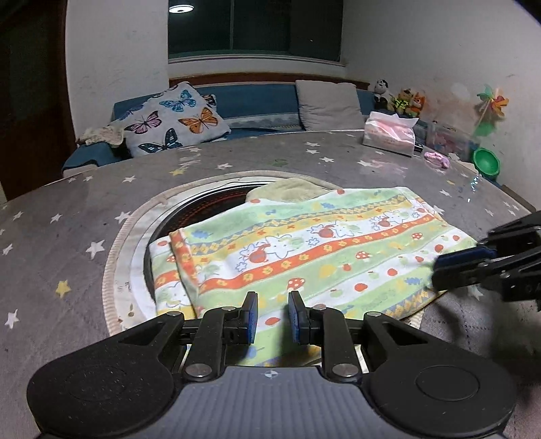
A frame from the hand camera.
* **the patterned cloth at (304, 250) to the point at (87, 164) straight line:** 1139 millimeters.
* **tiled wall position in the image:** Tiled wall not found.
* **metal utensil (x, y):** No metal utensil in view.
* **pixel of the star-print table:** (68, 216)
